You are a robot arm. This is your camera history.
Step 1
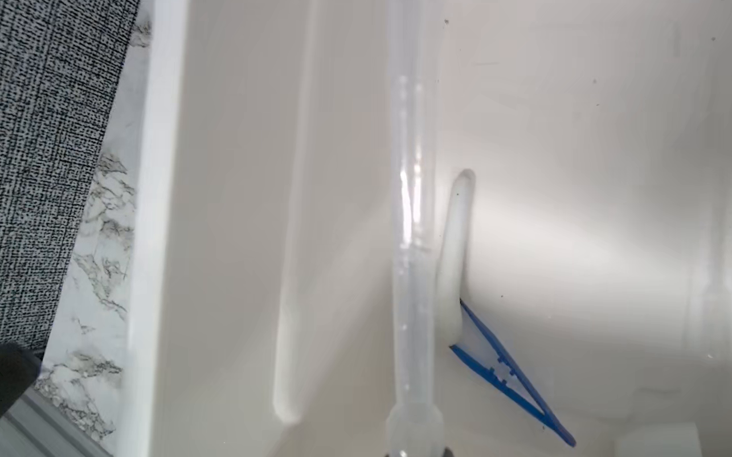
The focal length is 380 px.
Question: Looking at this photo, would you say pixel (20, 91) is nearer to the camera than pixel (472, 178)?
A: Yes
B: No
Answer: B

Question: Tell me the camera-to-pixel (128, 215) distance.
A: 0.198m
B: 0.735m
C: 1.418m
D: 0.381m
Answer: D

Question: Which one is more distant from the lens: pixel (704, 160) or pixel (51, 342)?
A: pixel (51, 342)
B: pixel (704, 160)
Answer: A

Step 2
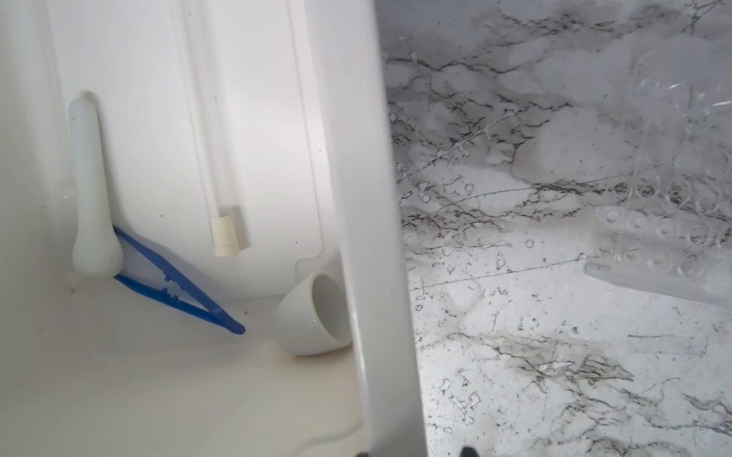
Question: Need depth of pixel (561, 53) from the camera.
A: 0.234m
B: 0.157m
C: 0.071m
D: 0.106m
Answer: A

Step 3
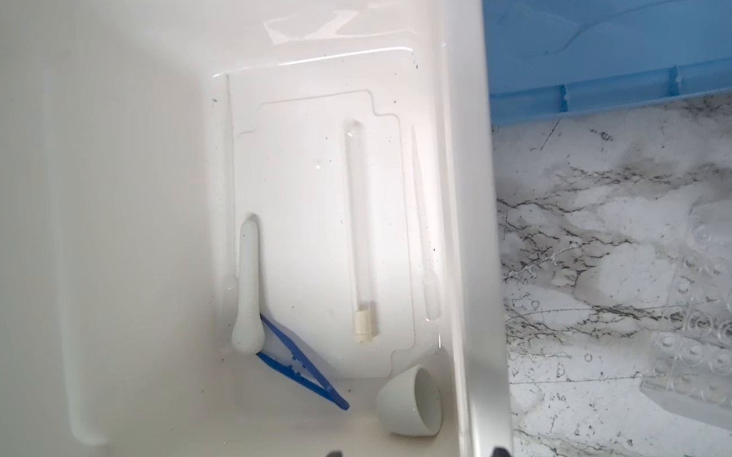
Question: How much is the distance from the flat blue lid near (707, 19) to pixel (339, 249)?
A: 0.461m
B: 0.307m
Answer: B

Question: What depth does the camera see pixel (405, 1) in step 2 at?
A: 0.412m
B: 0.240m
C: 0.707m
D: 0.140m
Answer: B

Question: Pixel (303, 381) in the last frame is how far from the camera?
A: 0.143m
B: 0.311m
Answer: B

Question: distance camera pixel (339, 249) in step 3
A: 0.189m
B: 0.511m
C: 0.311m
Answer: C

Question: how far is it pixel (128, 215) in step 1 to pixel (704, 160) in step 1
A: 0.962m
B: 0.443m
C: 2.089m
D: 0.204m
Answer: B

